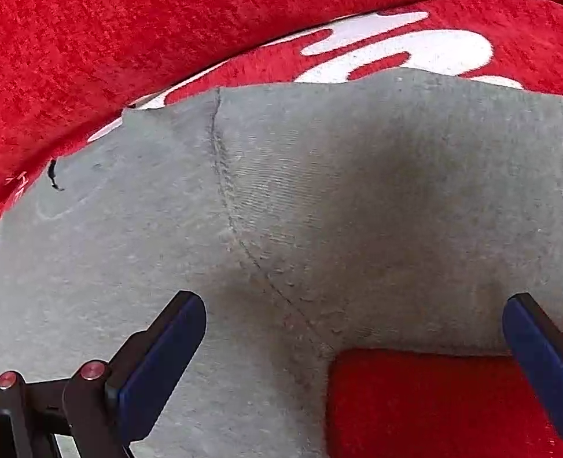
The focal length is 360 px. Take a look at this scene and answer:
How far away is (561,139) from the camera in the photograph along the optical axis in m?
0.130

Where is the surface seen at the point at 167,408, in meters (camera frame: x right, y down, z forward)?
(-0.058, 0.086, 0.151)

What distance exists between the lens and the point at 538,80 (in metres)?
0.157

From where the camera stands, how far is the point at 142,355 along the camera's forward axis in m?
0.083

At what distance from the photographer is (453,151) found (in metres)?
0.147

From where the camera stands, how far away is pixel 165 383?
9.0 cm

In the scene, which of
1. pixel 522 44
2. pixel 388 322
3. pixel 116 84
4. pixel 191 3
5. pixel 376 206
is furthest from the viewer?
pixel 116 84

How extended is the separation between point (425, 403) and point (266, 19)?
25.8cm

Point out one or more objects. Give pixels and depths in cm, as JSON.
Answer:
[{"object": "grey garment", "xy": [407, 213], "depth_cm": 14.4}]

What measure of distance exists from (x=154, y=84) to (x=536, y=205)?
0.974 ft

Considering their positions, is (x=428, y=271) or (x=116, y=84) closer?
(x=428, y=271)

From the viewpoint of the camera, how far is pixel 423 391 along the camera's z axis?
0.383 ft

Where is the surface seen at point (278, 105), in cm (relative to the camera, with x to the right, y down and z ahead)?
(-0.3, -7.6, 21.1)

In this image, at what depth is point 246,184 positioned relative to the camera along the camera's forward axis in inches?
7.48

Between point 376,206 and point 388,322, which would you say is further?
point 376,206

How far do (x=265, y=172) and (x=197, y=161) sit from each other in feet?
0.177

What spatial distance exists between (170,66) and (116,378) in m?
0.258

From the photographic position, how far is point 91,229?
0.239 meters
